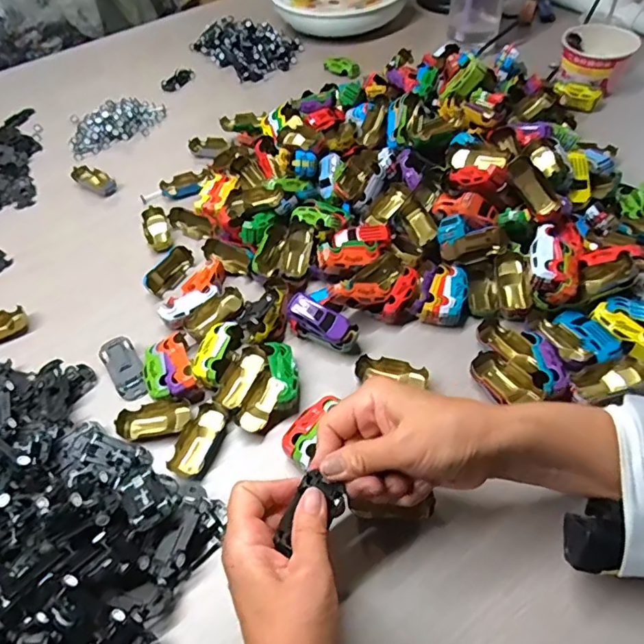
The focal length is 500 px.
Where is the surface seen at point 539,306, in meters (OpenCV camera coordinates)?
(0.204, -0.014, 0.467)

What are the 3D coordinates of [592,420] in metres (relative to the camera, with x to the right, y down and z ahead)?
(0.170, 0.062, 0.313)

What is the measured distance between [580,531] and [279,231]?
1.296 feet

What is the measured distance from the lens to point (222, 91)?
798mm

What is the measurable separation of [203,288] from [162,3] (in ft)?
6.840

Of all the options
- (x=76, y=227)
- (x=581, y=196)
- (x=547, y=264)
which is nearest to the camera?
(x=547, y=264)

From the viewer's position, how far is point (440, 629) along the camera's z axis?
0.341 metres

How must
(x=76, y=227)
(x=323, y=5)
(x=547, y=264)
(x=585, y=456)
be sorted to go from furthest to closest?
(x=323, y=5), (x=76, y=227), (x=547, y=264), (x=585, y=456)

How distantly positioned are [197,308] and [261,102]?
41.7 cm

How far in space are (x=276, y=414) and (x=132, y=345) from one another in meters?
0.164

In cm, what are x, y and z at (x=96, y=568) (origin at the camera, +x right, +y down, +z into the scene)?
(-15.0, 16.5, 33.1)

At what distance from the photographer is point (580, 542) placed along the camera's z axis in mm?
316

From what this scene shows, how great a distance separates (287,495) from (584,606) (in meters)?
0.220

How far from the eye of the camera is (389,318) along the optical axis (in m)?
0.483

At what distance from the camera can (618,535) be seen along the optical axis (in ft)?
1.007

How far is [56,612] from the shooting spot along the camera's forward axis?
311 millimetres

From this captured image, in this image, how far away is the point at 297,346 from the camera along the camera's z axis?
1.595 ft

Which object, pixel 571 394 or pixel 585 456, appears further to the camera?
pixel 571 394

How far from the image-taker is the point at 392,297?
0.480 metres

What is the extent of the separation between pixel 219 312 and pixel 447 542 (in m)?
0.298

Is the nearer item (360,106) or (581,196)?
(581,196)

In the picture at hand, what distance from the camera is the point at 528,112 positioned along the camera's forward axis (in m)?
0.644

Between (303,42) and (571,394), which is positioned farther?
(303,42)
